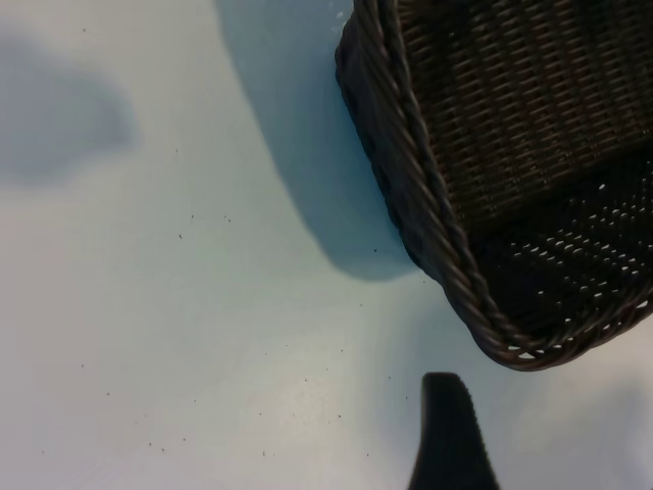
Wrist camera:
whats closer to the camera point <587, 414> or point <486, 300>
point <486, 300>
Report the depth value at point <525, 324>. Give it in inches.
8.8
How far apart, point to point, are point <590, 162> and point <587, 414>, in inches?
6.3
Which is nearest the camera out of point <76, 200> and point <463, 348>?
point <76, 200>
